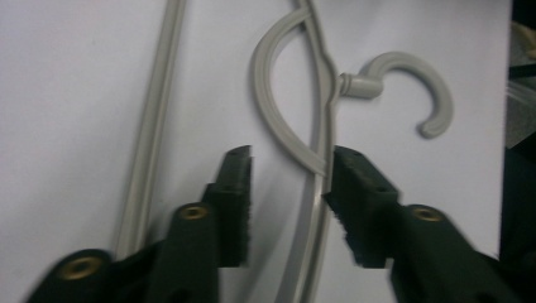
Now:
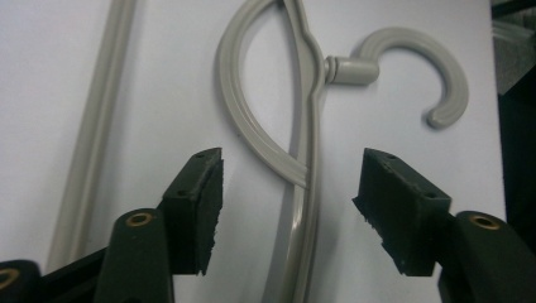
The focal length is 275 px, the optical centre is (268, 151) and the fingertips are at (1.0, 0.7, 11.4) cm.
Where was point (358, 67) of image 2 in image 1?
[366, 84]
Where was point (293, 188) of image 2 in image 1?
[314, 177]
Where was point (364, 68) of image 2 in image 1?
[371, 85]
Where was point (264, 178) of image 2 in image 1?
[290, 168]
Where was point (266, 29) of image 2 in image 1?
[293, 46]
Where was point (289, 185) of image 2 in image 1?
[310, 174]
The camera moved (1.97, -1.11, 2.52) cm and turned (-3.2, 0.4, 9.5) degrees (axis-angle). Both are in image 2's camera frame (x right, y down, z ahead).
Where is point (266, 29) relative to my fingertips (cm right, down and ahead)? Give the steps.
Match in image 1: (293, 46)
Lens distortion: small
With the camera's turn undone = (293, 46) rotated by (3.2, -0.4, -9.5) degrees = (272, 25)
Parallax in x = 272 − 266 = 6 px, too small to triangulate
Depth ≈ 16.0 cm
Right of the camera = (x − centre x) × depth ÷ focal length = (266 − 268) × 16.0 ÷ 275 = -0.1 cm
Down from the camera = (y − centre y) × depth ÷ focal length = (29 − 151) × 16.0 ÷ 275 = -7.1 cm
Offset = (right, down, depth) − fingertips = (-0.1, -7.1, 16.0) − (1.0, 0.7, 11.4) = (-1.1, -7.8, 4.6) cm
Would closing now pinch that exact spot? no
